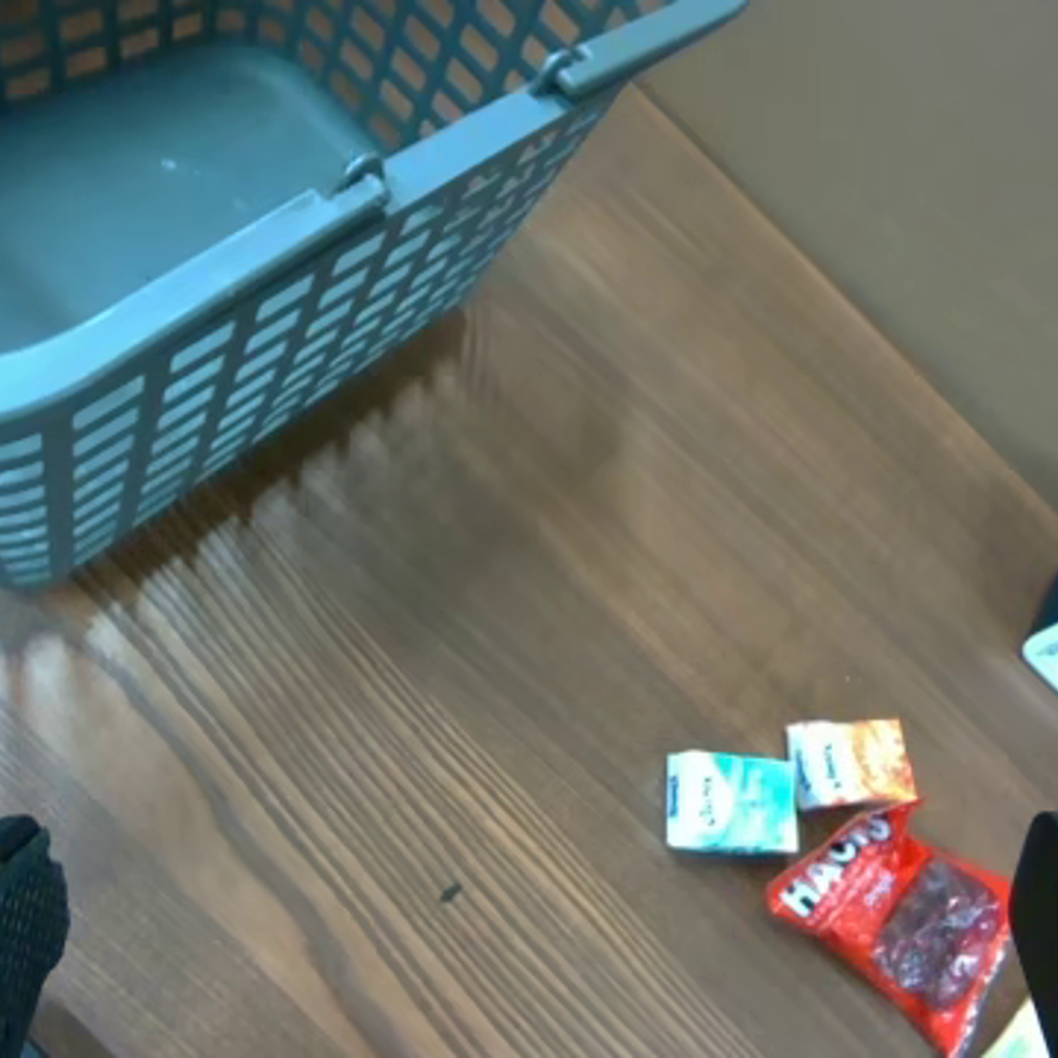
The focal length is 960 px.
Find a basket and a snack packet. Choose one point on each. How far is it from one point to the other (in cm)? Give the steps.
Basket: at (19, 236), depth ≈ 50.0 cm
Snack packet: at (894, 900), depth ≈ 54.1 cm
Difference across the image ≈ 60.2 cm
Depth difference = 54.1 - 50.0 = 4.1 cm
Distance = √(difference across the image² + depth difference²) = √(60.2² + 4.1²) = 60.3 cm
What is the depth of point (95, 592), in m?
0.475
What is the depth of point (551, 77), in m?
0.328
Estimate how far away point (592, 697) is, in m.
0.556
